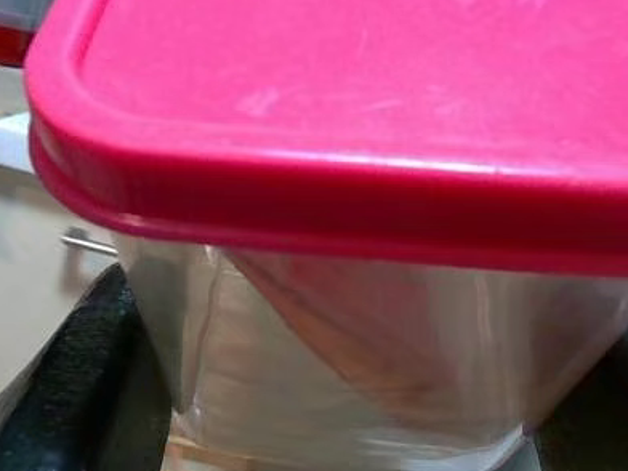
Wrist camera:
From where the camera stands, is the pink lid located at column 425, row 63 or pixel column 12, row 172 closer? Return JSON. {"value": "pink lid located at column 425, row 63"}
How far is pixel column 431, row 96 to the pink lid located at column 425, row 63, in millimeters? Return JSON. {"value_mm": 4}
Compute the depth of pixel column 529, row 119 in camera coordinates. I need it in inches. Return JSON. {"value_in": 2.1}
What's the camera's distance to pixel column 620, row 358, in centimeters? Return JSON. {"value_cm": 7.0}
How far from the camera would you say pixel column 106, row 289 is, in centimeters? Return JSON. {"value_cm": 7.8}
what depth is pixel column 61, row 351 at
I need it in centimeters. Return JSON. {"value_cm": 6.6}
